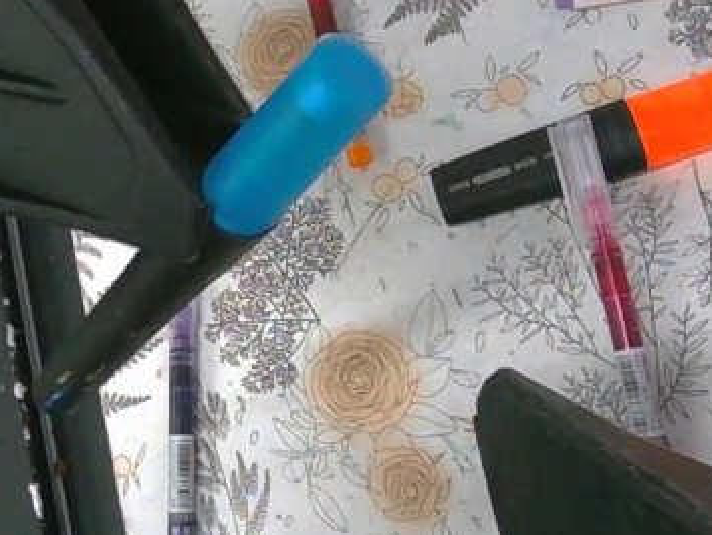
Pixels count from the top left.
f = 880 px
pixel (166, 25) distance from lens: 170 mm
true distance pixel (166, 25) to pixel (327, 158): 52 mm
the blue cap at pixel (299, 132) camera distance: 139 mm
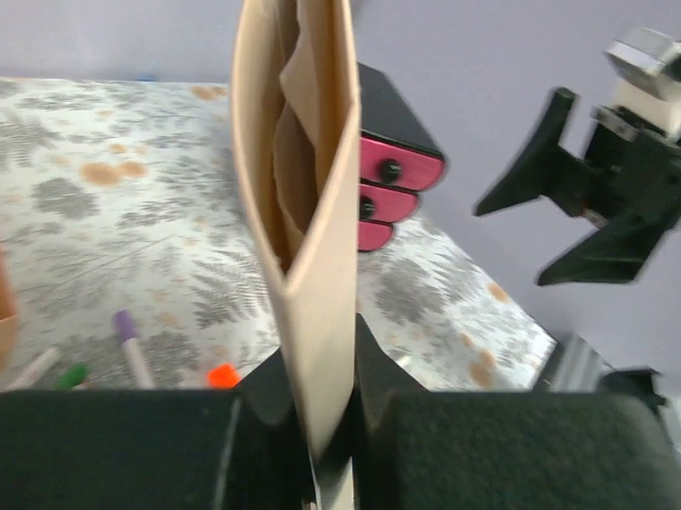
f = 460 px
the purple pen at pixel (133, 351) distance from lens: 385 mm
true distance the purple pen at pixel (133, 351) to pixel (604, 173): 417 mm
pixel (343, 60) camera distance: 66 mm
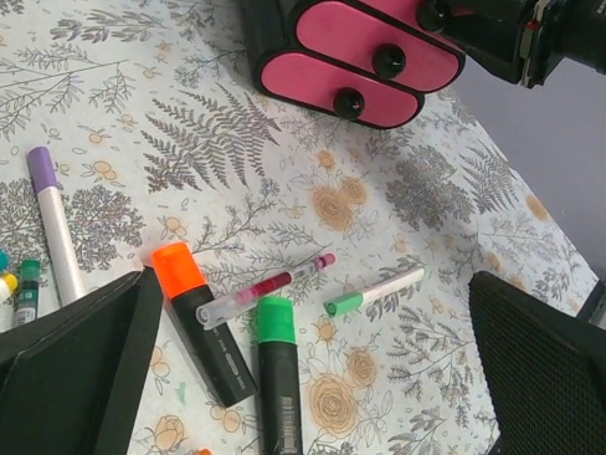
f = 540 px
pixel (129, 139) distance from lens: 385 mm
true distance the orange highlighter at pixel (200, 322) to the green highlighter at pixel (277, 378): 59 mm
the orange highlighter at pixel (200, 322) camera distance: 324 mm
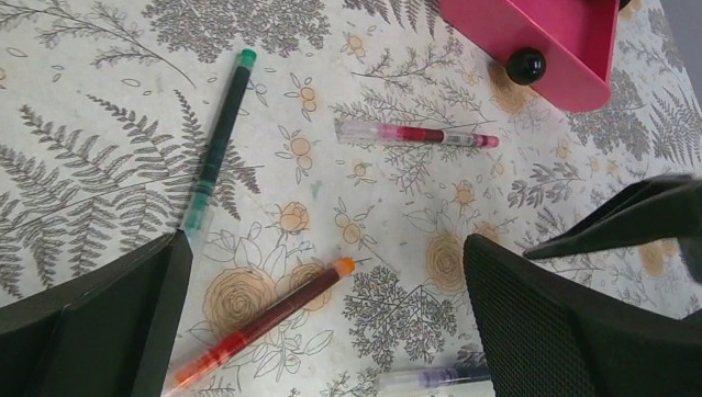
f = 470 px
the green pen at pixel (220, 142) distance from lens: 247 mm
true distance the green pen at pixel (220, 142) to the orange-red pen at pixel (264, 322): 97 mm
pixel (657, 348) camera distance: 63 mm
